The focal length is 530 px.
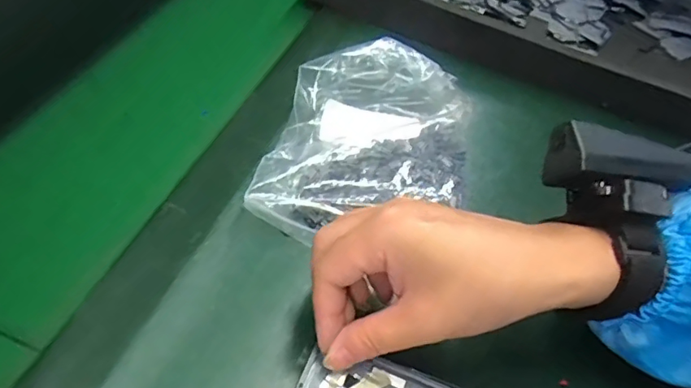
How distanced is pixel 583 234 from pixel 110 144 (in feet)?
1.039

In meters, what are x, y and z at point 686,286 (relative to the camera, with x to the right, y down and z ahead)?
(0.165, 0.045, 0.254)

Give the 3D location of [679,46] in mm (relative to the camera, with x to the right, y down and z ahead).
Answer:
(340, -150, 535)

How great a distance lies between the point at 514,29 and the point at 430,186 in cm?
19.0

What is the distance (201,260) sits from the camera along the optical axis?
0.322 m

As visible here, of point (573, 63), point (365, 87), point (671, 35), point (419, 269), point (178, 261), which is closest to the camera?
point (419, 269)

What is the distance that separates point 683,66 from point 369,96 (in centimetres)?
32.6

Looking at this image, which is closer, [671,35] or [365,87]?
[365,87]

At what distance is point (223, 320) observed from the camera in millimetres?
300

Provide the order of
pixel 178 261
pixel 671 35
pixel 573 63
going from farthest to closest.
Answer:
pixel 671 35, pixel 573 63, pixel 178 261

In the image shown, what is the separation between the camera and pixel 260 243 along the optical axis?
33.4 cm

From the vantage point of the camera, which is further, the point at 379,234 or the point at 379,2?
the point at 379,2

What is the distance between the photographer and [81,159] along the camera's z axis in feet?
1.215

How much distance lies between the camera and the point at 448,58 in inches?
18.94

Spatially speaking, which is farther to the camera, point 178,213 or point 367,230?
point 178,213

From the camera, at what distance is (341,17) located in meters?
0.496

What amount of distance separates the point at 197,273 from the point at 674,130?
40.6 cm

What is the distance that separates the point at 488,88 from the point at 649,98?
0.438 ft

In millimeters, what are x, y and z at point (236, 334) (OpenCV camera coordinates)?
(-61, 79, 295)

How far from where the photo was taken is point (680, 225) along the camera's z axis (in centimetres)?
25.7

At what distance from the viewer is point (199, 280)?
313mm

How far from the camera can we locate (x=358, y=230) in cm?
25.2

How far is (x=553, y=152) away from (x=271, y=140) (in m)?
0.203
